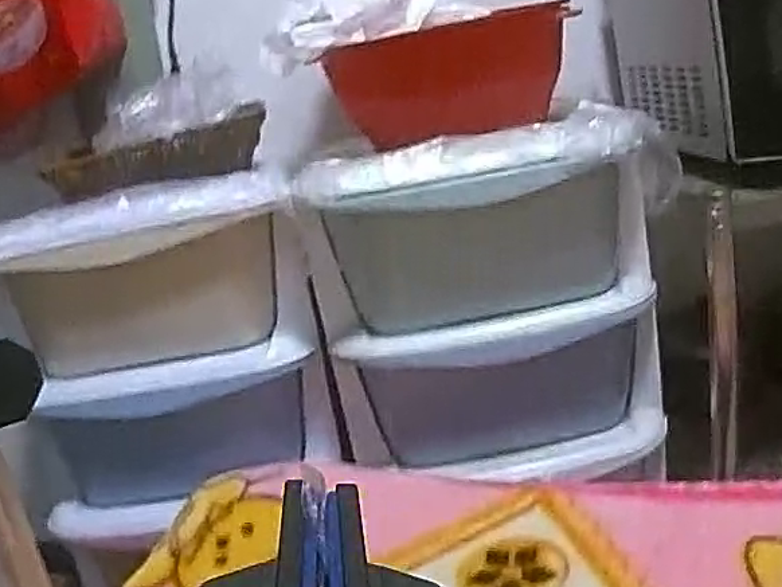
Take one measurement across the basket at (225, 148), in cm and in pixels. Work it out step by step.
Real span ≈ 22.4 cm
Opposite edges: (57, 190), (260, 133)
Span in the image = √((260 - 57)² + (190 - 133)²) = 211 px
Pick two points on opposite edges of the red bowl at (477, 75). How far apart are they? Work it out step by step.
Real span ≈ 23.5 cm
Opposite edges: (341, 106), (561, 57)
Span in the image = √((561 - 341)² + (106 - 57)²) = 225 px
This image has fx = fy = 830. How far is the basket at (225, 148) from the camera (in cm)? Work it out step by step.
Distance from the camera = focal length × real span / span in the image = 830 × 22.4 / 211 = 88.1 cm
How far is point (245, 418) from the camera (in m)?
0.878
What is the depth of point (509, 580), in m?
0.592
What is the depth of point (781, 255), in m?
1.100
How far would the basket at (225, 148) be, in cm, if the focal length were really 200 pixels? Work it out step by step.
Distance from the camera = focal length × real span / span in the image = 200 × 22.4 / 211 = 21.2 cm
